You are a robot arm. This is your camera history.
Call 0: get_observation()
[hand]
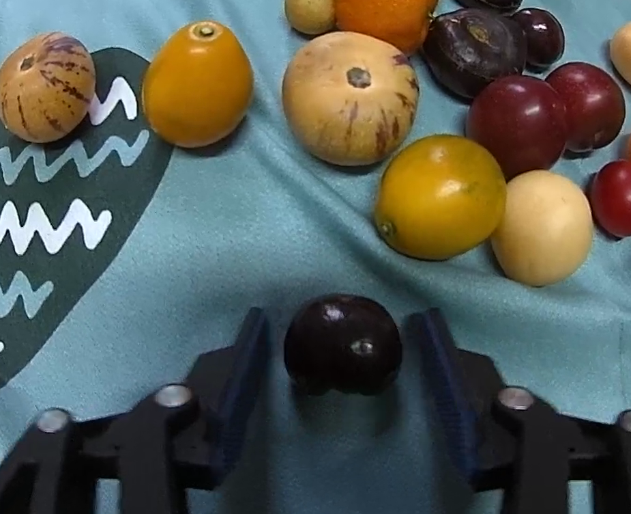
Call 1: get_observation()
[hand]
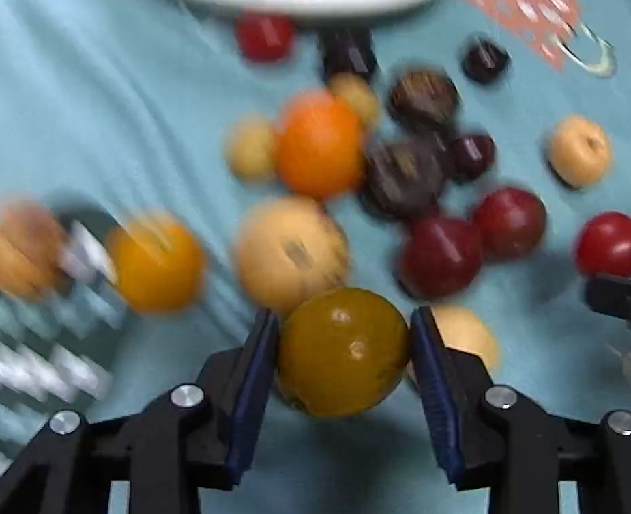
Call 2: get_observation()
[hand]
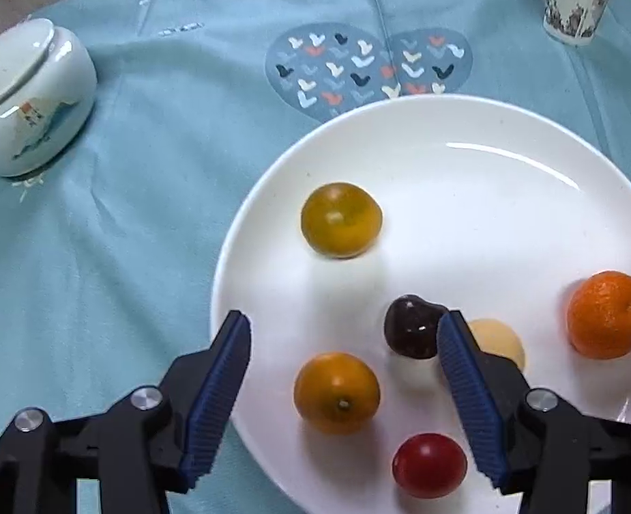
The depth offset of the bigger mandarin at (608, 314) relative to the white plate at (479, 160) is -7.4 cm.
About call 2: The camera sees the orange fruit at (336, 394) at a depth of 16.2 cm.
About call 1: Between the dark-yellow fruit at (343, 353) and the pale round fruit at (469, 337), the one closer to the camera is the dark-yellow fruit.
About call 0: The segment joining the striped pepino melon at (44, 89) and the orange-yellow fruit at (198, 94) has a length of 5.7 cm.
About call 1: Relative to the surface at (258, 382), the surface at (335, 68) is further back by 10.2 cm.
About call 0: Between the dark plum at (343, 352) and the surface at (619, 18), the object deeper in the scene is the surface at (619, 18).
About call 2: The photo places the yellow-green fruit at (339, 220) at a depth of 20.2 cm.
